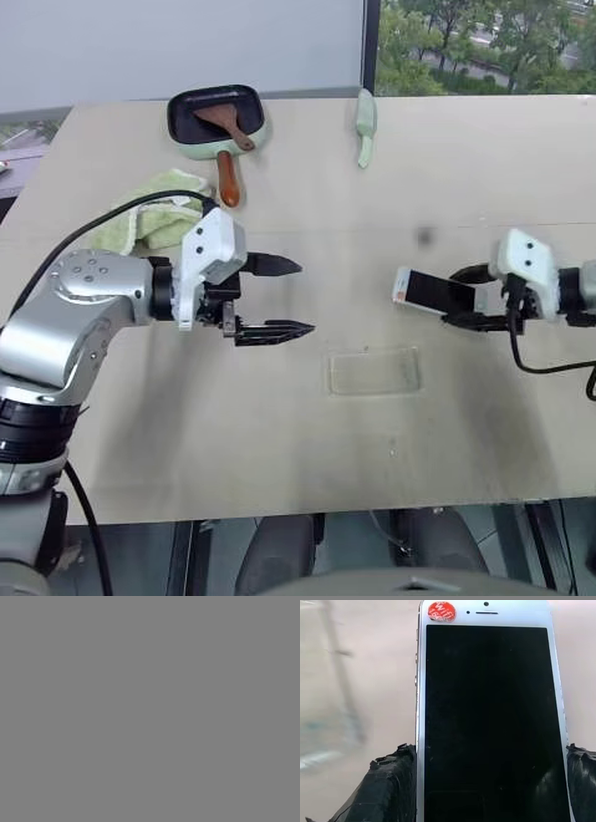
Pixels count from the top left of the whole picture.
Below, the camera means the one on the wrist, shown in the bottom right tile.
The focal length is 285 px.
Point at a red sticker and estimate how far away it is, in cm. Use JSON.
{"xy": [442, 609], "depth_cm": 11.8}
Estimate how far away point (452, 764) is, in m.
0.10
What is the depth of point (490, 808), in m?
0.10
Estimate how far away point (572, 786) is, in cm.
9.5
